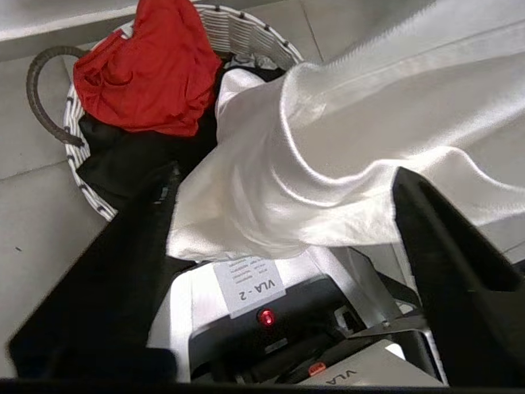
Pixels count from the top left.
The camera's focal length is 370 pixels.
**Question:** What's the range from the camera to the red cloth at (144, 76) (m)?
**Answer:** 0.493 metres

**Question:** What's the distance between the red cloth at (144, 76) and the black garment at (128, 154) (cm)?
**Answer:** 10.7 centimetres

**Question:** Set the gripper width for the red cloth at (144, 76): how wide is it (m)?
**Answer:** 0.187 metres

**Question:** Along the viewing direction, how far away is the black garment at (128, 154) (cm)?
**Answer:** 51.8 centimetres

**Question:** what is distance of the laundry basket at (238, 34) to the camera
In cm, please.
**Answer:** 60.2 centimetres

